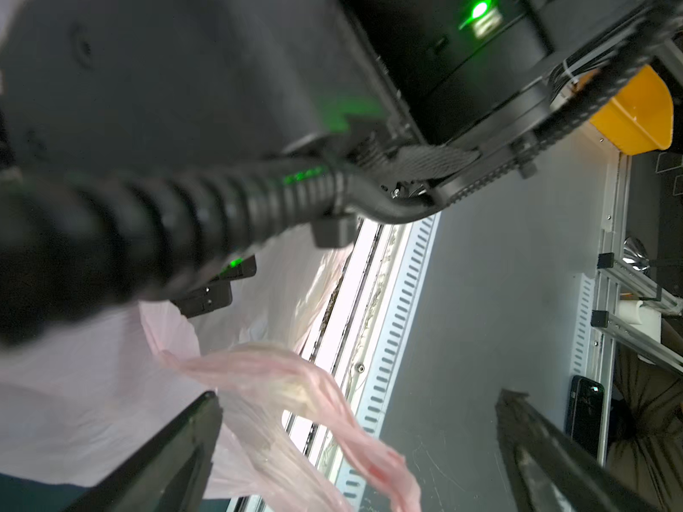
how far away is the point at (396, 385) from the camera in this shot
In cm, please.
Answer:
Roughly 37.0 centimetres.
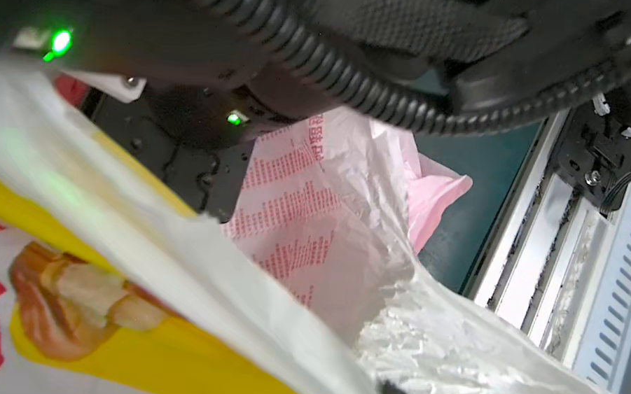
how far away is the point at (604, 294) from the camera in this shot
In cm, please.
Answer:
Roughly 34.8 centimetres.
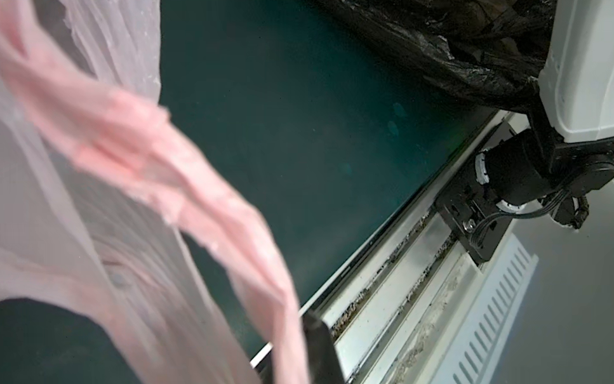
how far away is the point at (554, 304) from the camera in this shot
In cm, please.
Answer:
Roughly 45.7 centimetres.
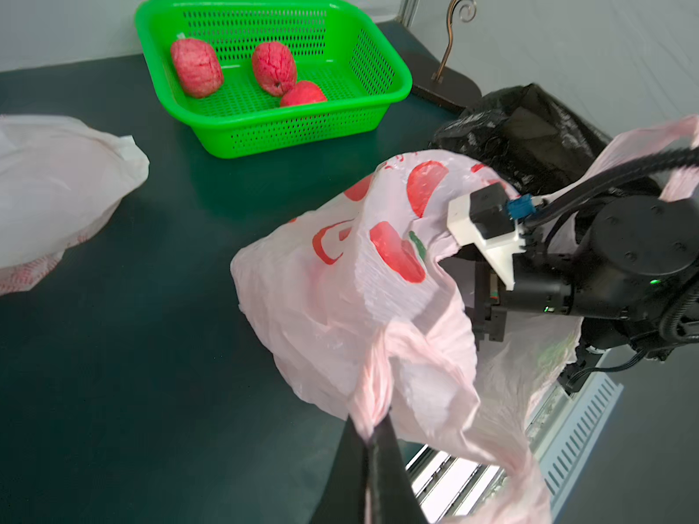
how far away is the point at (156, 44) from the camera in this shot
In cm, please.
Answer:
Roughly 39.9 centimetres.
